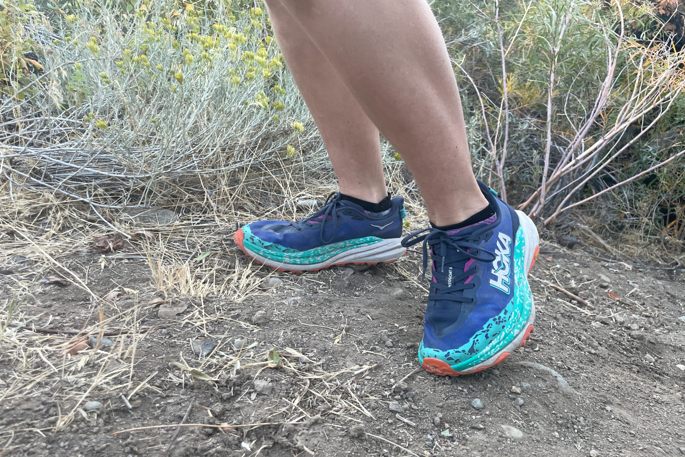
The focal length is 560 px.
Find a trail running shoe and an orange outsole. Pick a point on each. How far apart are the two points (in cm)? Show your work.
Trail running shoe: at (477, 290), depth: about 71.2 cm
Orange outsole: at (241, 238), depth: about 90.4 cm
Offset across the image: about 34.0 cm
Depth offset = 90.4 - 71.2 = 19.2 cm
Distance = sqrt(offset across the image^2 + depth offset^2) = sqrt(34.0^2 + 19.2^2) = 39.0 cm
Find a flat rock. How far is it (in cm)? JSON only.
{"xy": [150, 215], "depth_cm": 101.8}
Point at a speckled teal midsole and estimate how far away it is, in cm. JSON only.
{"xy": [323, 253], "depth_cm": 89.5}
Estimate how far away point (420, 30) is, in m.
0.61
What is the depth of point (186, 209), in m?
1.07
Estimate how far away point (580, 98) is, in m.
1.32
